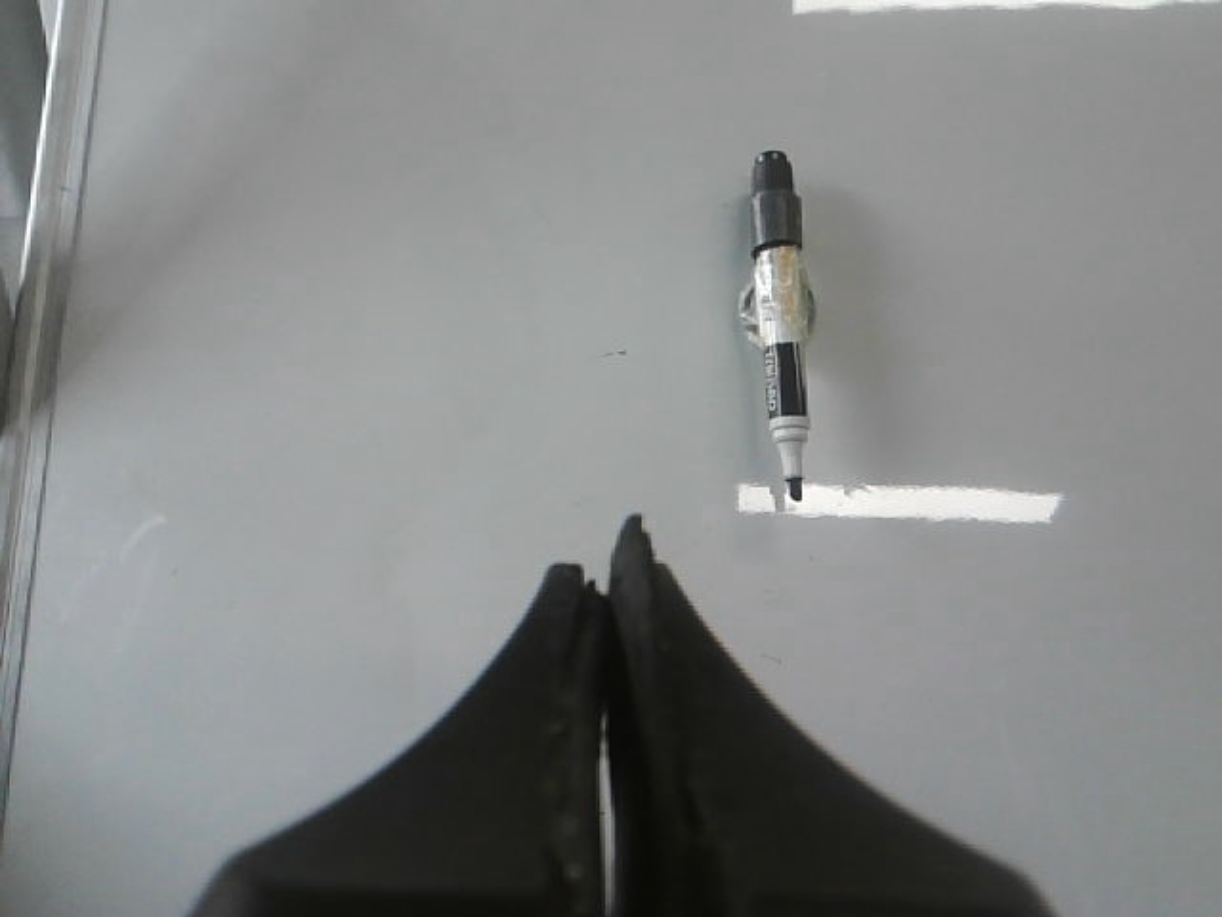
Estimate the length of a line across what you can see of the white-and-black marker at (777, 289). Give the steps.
Physical size ~ 11.3 cm
Edge pixels: (777, 151), (777, 444)
Size in the image = 444 - 151 = 293 px
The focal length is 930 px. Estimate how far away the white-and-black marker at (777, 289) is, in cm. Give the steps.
Distance = focal length * physical size / size in the image = 930 * 11.3 / 293 = 35.9 cm
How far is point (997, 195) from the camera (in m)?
0.378
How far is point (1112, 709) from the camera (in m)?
0.345
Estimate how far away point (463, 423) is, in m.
0.374
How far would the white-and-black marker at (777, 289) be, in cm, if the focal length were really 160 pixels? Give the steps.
Distance = focal length * physical size / size in the image = 160 * 11.3 / 293 = 6.2 cm
